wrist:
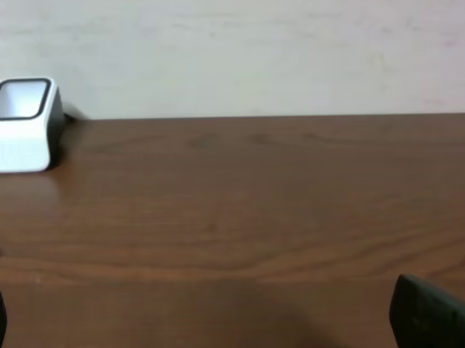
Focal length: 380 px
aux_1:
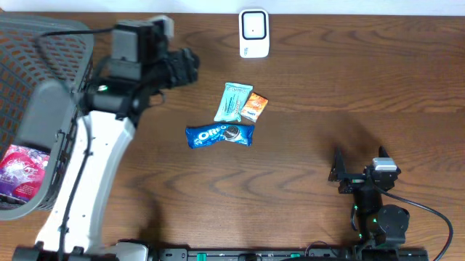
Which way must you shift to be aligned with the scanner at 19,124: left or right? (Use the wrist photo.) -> left
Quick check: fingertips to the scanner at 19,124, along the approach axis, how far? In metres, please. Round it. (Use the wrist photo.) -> 0.36 m
